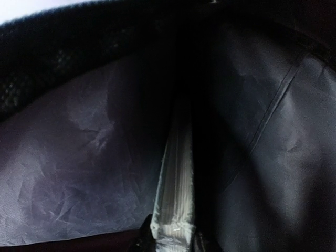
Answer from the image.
depth at the point at (325, 99) (centimeters) ... 8.9
the point at (194, 241) z-depth (centimeters) ... 7.0
3D distance between the point at (325, 99) and the point at (194, 241) (centimeters) ... 12.1
